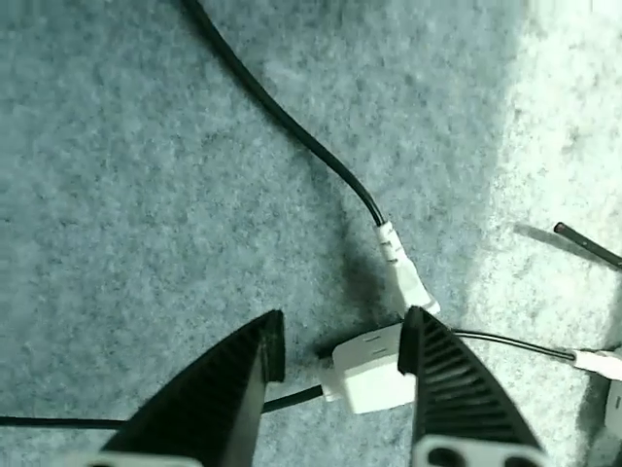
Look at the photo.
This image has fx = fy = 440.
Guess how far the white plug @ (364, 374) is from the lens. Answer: 17.5 centimeters
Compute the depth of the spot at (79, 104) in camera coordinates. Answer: 15.2 centimeters
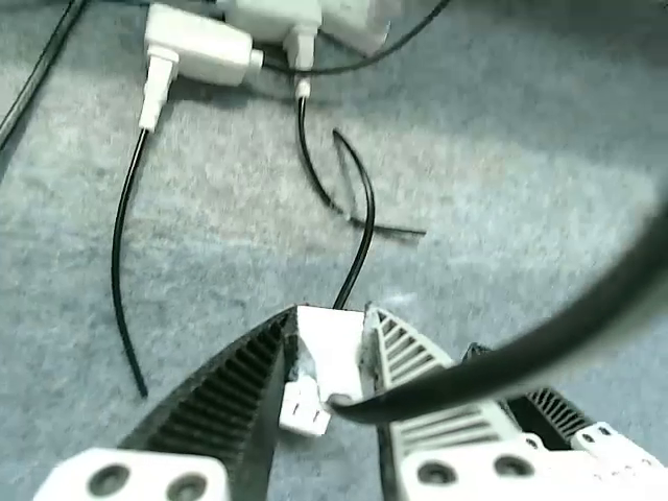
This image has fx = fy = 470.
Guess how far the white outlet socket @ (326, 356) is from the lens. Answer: 12.2 centimeters
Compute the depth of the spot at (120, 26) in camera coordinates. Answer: 23.9 centimeters
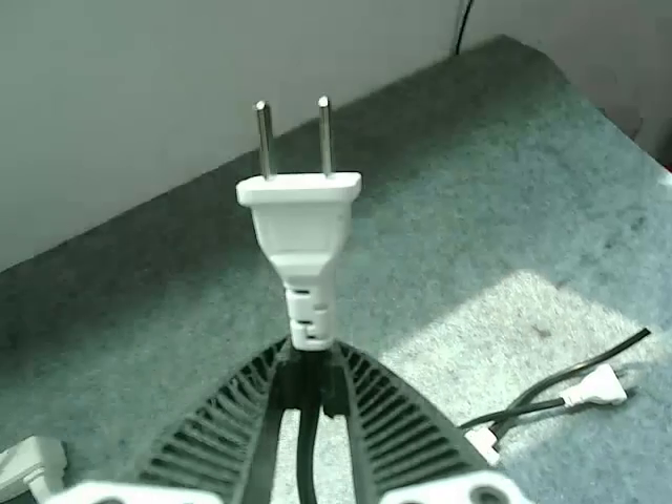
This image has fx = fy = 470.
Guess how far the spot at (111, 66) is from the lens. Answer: 29.9 centimeters
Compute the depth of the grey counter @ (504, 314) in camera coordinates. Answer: 33.9 centimeters
